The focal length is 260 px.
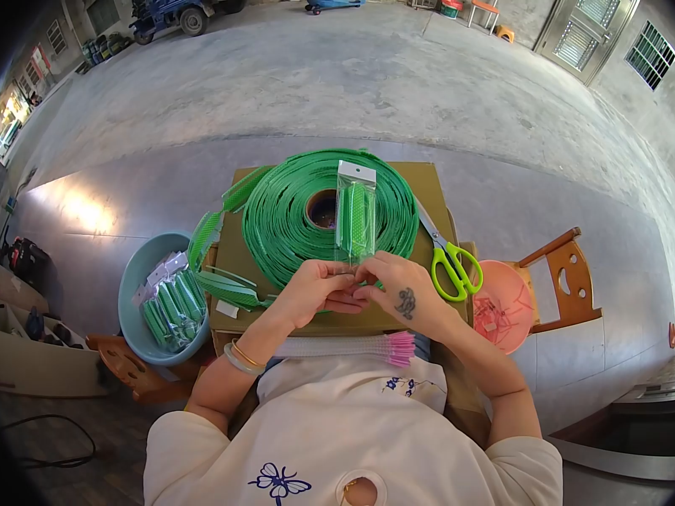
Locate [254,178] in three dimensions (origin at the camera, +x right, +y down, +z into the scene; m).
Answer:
(-0.165, -0.148, 0.482)

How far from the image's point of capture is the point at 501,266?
2.209 ft

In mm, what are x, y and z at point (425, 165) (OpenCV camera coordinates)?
(194, -196, 530)

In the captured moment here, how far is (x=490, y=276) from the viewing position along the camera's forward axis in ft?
2.191

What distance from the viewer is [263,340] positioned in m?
0.290

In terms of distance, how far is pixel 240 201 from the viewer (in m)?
0.484

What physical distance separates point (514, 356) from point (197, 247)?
1124 millimetres

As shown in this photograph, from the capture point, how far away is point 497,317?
608 millimetres

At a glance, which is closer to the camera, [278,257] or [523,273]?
[278,257]

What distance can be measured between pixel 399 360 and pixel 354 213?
0.239 meters

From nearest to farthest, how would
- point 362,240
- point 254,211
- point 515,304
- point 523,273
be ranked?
1. point 362,240
2. point 254,211
3. point 515,304
4. point 523,273

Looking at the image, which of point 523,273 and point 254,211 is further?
point 523,273

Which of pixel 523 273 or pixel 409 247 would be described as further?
pixel 523 273

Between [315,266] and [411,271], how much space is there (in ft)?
0.387

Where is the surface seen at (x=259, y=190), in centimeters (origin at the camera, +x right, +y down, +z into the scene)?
(-14.3, -11.3, 44.5)

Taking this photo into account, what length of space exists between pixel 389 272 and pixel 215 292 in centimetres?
31.1

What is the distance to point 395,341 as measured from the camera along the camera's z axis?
1.251 ft

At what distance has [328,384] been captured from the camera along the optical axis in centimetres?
30.9

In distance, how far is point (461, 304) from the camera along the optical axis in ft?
1.338

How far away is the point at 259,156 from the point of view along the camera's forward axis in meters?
1.157

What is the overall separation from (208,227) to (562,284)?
85.8 cm

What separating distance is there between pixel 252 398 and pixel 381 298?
0.966ft

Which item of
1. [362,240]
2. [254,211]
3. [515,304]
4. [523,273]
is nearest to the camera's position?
[362,240]
